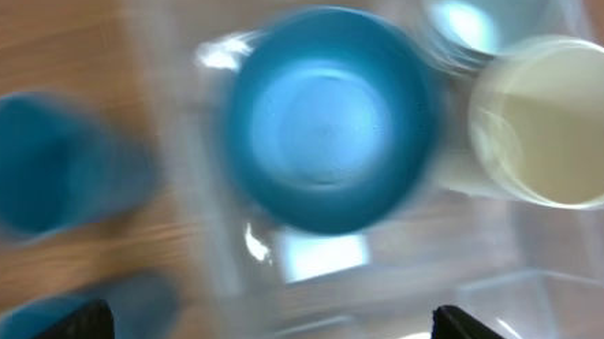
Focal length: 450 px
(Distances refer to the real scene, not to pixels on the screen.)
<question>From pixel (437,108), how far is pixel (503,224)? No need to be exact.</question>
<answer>That's roughly 6 in.</answer>
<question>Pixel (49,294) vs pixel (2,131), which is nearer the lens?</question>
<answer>Pixel (2,131).</answer>
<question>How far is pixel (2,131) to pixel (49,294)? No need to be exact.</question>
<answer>Around 8 in.</answer>
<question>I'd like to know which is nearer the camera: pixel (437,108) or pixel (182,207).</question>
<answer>The nearer one is pixel (437,108).</answer>
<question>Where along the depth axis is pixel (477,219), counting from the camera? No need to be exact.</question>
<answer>Somewhere near 16 in.</answer>
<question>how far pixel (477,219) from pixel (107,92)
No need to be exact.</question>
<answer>Estimated: 15 in.</answer>
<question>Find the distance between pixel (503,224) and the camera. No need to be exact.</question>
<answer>16 in, roughly.</answer>
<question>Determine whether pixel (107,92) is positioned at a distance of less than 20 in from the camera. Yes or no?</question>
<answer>Yes</answer>
